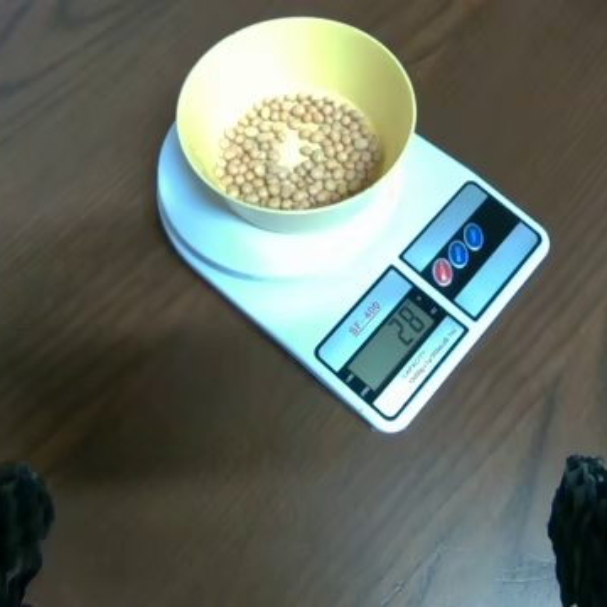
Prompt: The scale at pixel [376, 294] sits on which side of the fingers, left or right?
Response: right

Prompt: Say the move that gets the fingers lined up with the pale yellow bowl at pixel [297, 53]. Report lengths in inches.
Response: 0.1 to the left, 2.5 up

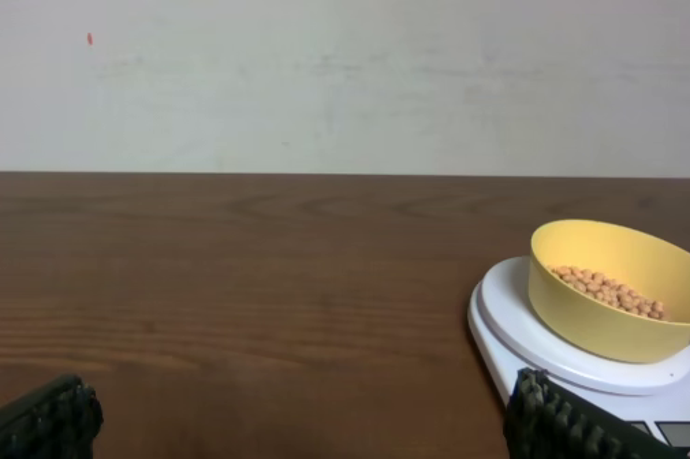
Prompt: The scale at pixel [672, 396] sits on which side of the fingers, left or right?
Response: right

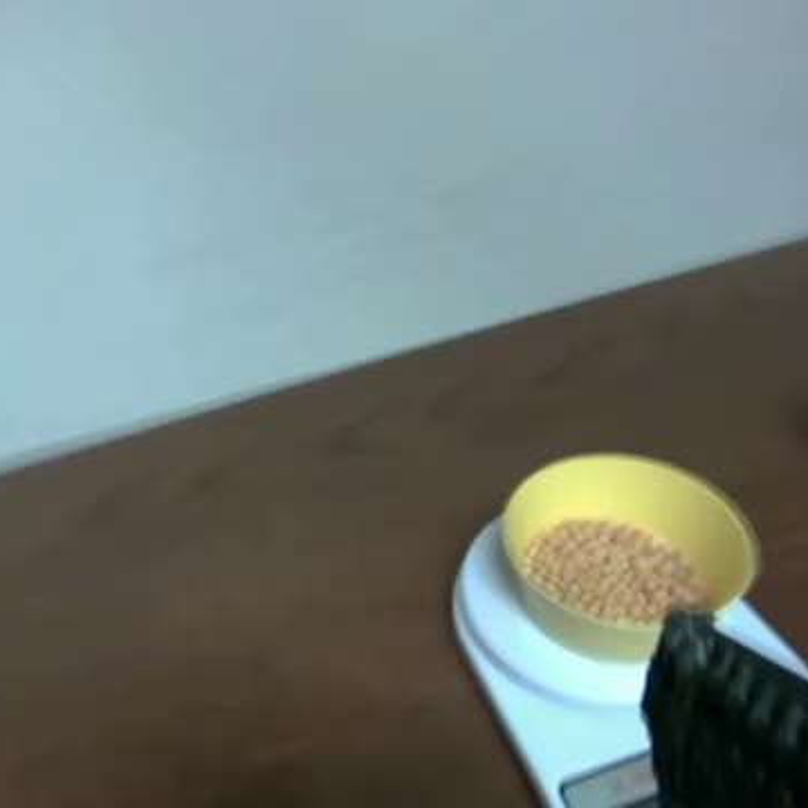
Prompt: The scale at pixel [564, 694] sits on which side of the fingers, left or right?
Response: right

